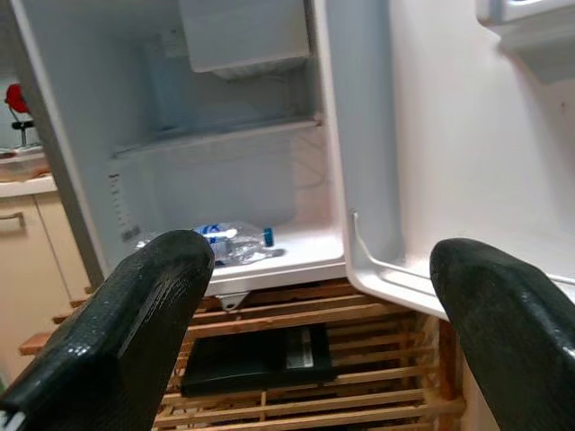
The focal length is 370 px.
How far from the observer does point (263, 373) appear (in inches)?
23.34

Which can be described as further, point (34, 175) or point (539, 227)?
point (34, 175)

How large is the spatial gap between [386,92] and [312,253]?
270 millimetres

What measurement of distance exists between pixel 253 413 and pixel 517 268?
1.911 feet

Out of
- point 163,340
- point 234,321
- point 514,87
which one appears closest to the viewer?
point 163,340

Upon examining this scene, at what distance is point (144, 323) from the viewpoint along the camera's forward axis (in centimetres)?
6.6

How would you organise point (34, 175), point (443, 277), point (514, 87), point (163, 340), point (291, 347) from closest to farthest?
point (163, 340) < point (443, 277) < point (514, 87) < point (291, 347) < point (34, 175)

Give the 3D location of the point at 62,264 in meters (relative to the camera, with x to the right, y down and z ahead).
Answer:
(-0.583, 0.121, 0.929)

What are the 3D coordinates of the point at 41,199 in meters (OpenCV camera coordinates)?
(-0.603, -0.042, 0.880)

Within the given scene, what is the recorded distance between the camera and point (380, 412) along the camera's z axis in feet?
1.79

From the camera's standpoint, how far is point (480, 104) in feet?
1.00

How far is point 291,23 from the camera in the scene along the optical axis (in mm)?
516

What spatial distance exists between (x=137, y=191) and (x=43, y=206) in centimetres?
43.6

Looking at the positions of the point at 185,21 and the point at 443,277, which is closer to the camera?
the point at 443,277

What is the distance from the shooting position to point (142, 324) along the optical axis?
0.07 meters

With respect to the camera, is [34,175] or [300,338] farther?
[34,175]

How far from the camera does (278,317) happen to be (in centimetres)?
47.7

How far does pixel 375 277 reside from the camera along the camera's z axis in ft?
1.27

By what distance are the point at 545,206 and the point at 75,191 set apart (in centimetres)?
52.4

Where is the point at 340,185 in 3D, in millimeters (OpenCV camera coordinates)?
(49, -31, 357)

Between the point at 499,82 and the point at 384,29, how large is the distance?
11.5cm

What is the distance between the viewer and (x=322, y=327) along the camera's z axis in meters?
0.67

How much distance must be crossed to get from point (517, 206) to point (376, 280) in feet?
0.48
